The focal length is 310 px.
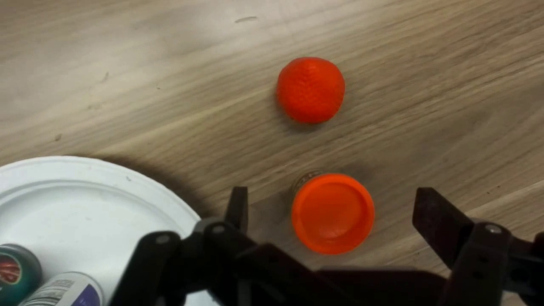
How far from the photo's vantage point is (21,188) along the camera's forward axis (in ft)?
0.689

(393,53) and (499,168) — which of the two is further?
(499,168)

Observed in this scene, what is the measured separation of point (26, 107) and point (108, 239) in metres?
0.110

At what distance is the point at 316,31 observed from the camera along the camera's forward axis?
22.6cm

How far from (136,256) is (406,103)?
0.214 m

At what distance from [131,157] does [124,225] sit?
0.052 m

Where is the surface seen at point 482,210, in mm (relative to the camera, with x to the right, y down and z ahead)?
(172, 46, 257)

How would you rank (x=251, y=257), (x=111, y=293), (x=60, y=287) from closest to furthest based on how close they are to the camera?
1. (x=251, y=257)
2. (x=60, y=287)
3. (x=111, y=293)

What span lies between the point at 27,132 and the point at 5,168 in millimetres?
30

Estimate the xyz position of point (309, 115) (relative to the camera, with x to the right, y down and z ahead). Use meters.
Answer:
(0.023, -0.025, 0.200)

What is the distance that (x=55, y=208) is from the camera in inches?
9.02

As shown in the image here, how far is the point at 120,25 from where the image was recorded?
216mm

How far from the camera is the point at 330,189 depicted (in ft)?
0.618

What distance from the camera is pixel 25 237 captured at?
9.13 inches

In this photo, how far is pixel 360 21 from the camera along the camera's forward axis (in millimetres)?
227

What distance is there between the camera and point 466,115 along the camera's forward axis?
24.3 centimetres

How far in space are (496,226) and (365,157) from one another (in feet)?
0.427

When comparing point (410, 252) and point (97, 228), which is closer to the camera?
point (97, 228)

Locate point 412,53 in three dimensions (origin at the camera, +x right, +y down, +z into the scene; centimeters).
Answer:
(10.4, -7.6, 23.3)

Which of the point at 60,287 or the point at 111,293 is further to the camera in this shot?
the point at 111,293

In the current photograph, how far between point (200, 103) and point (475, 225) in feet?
0.596

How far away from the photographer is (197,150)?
0.765ft

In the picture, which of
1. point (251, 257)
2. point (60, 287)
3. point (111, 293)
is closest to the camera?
point (251, 257)
